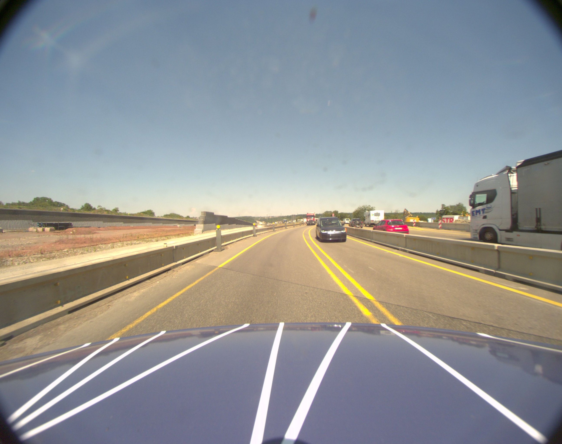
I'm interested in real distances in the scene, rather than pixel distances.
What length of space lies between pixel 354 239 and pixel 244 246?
9.00 m

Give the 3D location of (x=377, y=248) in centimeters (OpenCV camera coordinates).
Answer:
(555, 139, 1154)

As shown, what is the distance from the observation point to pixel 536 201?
8.18m

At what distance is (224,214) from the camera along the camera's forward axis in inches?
2640

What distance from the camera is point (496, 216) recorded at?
1011 cm

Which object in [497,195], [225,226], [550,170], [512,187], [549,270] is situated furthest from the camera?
[225,226]

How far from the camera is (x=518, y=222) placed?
903cm

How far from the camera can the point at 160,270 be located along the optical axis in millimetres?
6125

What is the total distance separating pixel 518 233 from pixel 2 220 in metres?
77.1

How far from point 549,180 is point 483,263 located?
638cm

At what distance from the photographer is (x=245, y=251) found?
11.6 meters

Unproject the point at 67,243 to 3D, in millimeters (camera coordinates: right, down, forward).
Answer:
(-25424, 2270, 23437)

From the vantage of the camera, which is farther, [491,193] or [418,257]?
[491,193]

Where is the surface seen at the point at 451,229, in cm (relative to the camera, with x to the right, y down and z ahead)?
(1866, 52, 2176)

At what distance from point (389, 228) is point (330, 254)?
7663 millimetres

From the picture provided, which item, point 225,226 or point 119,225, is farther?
point 119,225

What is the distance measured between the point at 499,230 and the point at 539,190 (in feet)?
8.39

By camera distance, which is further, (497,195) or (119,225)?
(119,225)

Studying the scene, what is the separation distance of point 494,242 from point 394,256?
620cm

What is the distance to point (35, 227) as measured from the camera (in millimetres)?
43315

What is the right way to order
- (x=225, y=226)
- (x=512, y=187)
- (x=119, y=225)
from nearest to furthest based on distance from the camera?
(x=512, y=187) → (x=225, y=226) → (x=119, y=225)

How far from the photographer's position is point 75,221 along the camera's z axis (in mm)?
57618

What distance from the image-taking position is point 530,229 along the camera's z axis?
902 centimetres
